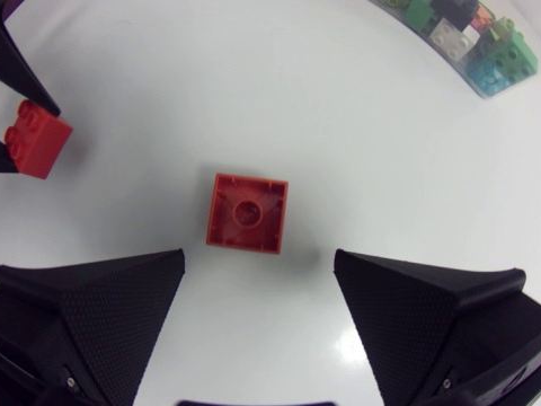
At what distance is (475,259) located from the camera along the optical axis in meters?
0.129

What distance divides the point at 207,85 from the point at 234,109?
2.5 cm

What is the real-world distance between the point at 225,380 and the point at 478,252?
0.586ft

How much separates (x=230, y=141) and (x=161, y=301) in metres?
0.088

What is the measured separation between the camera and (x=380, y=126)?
13.8 cm

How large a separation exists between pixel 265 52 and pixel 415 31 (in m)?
0.128

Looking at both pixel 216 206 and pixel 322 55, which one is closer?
pixel 216 206

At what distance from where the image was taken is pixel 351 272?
0.301 feet

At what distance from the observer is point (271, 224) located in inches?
4.44

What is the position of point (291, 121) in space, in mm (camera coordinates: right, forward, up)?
(12, 137, 45)

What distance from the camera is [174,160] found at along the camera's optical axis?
0.132 meters

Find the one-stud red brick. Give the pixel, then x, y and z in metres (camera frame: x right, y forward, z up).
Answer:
(248, 212), at (-0.010, 0.113, -0.004)

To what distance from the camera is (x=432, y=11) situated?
118 mm

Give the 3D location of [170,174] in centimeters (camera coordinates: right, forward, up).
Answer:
(-5.4, 13.1, 1.5)

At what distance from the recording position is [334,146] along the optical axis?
136 millimetres

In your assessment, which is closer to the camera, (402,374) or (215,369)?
(402,374)

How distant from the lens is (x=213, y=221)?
108 millimetres

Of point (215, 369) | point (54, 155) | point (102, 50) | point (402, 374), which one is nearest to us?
point (402, 374)
